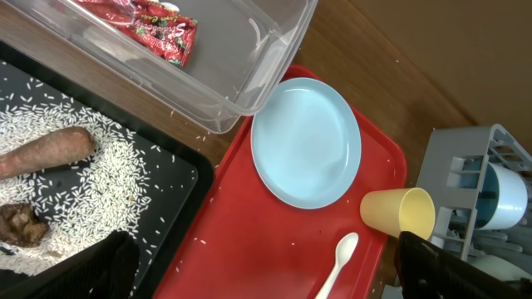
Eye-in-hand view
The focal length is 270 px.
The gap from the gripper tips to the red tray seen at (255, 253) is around 28 cm.
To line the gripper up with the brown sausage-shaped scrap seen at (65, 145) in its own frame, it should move 18 cm left and 3 cm down.
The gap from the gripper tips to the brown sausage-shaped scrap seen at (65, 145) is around 24 cm.
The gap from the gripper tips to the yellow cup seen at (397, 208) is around 32 cm.
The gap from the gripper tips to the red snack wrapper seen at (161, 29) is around 28 cm.
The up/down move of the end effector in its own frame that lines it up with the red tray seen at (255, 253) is 20 cm down.
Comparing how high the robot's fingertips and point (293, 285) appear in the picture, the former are higher.
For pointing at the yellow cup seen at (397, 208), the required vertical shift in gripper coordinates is down.
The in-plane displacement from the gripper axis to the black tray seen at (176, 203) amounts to 10 cm left and 12 cm down.
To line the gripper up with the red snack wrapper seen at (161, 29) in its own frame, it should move 12 cm left and 6 cm up.
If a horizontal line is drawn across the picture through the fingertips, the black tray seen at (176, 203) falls above it.
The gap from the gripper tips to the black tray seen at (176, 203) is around 25 cm.
